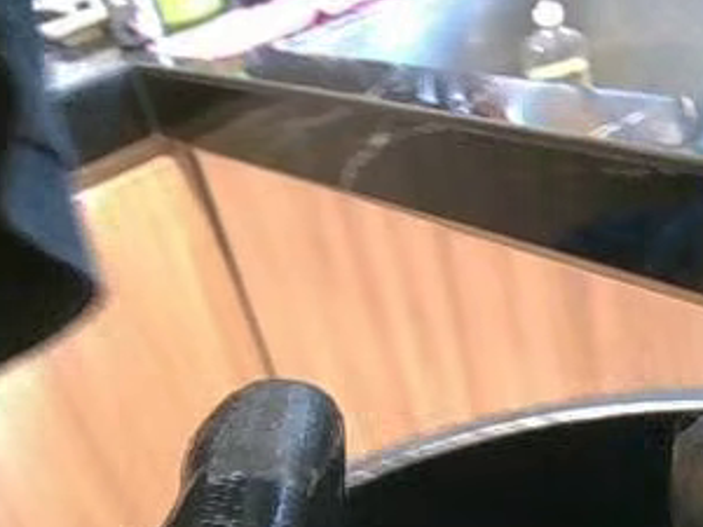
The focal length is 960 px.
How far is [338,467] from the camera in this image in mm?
90

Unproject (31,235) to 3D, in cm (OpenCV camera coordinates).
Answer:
(-5.3, -0.4, 16.5)

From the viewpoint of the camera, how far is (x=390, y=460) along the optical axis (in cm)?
22.8

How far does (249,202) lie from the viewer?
1093mm

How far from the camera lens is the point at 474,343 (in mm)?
855

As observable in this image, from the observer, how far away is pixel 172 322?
1.261m

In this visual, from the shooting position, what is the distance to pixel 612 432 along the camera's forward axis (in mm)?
217

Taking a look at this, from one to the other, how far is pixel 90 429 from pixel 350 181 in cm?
55.1

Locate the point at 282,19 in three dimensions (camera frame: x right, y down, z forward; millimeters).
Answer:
(-78, -280, 1139)

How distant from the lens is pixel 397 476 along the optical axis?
0.226 meters

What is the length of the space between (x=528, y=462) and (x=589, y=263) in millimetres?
500

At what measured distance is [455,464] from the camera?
225mm

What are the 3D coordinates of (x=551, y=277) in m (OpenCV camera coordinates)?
(0.158, 0.012, 0.742)

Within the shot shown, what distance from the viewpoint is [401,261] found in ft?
2.955
